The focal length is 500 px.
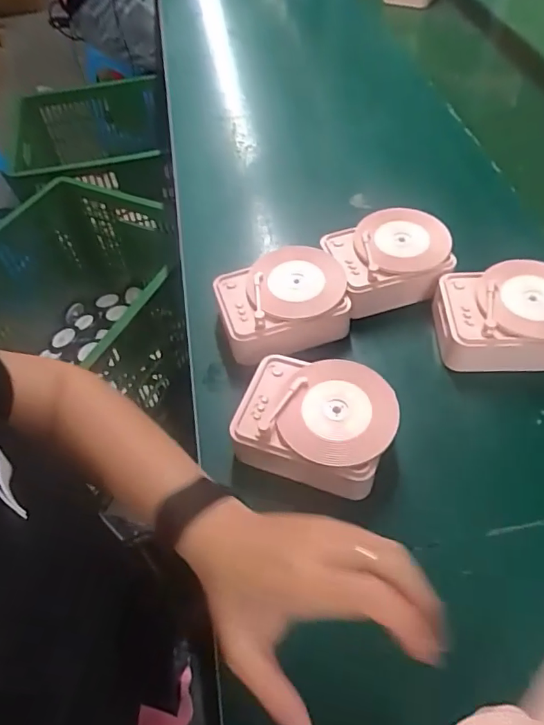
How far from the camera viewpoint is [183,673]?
47.6 cm

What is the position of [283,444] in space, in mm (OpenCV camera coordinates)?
(10, 67, 408)

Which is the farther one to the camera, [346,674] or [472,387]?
[472,387]

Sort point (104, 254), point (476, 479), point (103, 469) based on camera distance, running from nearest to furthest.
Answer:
1. point (103, 469)
2. point (476, 479)
3. point (104, 254)

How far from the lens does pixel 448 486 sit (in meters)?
0.432

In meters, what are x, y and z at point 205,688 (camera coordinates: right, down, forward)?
(-0.063, 0.307, 0.471)

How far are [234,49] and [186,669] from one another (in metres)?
1.594

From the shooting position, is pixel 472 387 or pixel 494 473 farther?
pixel 472 387

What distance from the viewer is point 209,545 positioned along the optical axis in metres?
0.299

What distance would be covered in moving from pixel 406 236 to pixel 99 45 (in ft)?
5.142

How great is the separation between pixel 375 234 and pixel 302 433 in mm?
257

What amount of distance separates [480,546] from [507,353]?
0.178 meters

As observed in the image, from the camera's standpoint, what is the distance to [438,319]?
0.512 metres

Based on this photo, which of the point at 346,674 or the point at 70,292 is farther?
the point at 70,292

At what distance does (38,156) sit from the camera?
1.484 metres

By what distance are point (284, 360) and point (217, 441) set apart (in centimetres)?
10.4

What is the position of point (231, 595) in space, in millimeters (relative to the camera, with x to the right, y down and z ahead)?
(-23, 131, 282)

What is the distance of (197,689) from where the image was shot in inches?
18.44

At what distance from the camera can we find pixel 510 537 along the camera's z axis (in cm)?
40.0

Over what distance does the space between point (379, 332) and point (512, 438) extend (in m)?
0.163

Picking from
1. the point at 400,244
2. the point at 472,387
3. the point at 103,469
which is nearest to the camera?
the point at 103,469

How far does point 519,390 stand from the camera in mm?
483

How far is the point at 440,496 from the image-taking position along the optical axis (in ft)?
1.396
